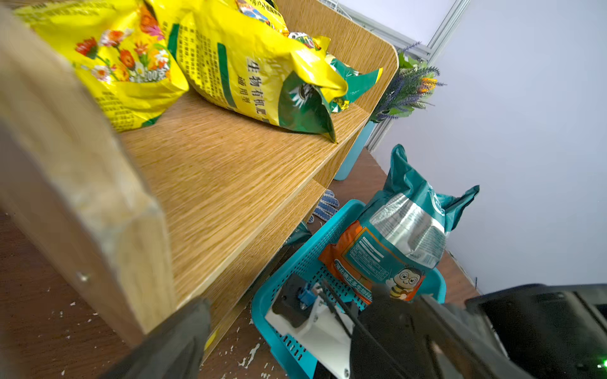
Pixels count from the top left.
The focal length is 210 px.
| sideways move to the bag @ column 386, row 250 | 14.9 cm to the right |
| the bag @ column 386, row 250 range from camera | 38.9 cm |
